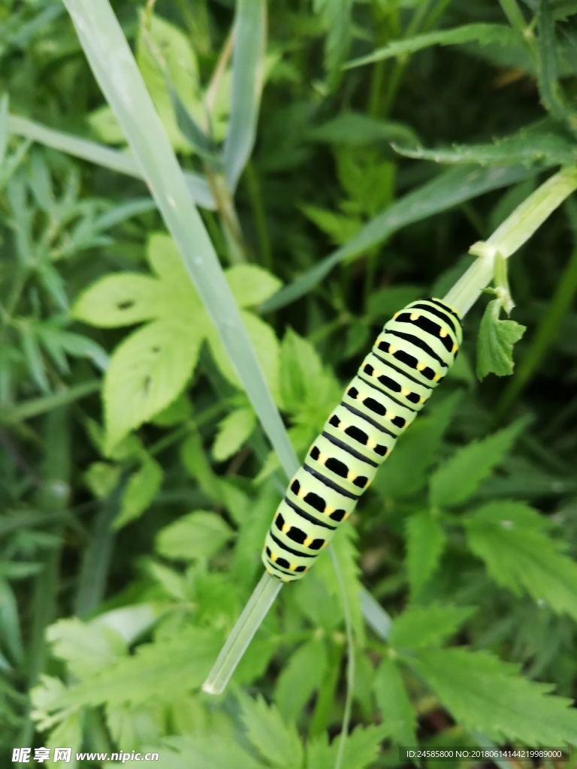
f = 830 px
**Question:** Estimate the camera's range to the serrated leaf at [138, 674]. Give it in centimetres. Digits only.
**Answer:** 13.1

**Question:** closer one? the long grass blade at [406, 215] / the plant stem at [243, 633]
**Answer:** plant stem

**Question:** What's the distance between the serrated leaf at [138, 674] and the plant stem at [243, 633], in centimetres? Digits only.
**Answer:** 2.1

